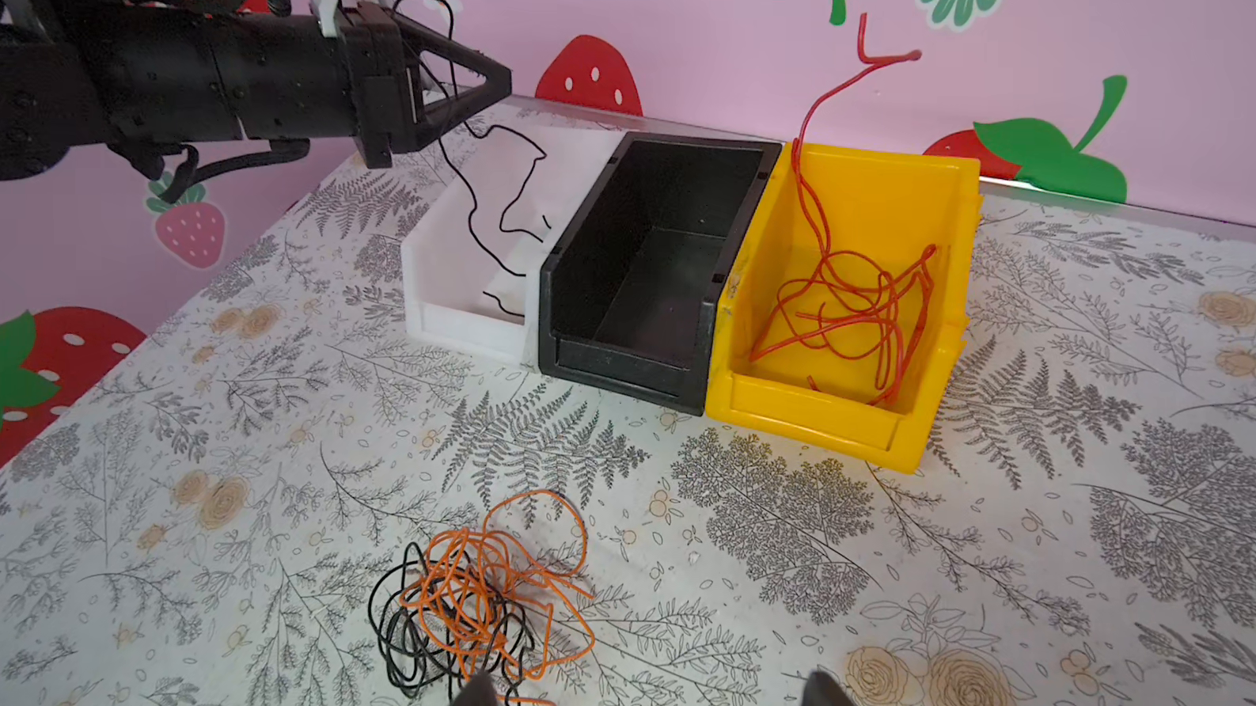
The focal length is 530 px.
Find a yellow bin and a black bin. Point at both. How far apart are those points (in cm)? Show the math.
Yellow bin: at (904, 203), depth ≈ 34.9 cm
Black bin: at (639, 262), depth ≈ 44.0 cm
Gap across the image ≈ 17.6 cm
Depth gap = 44.0 - 34.9 = 9.1 cm
Straight-line distance = √(gap across the image² + depth gap²) = √(17.6² + 9.1²) = 19.8 cm
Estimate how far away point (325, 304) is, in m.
0.498
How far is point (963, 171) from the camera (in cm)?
31.8
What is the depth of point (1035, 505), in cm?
28.9
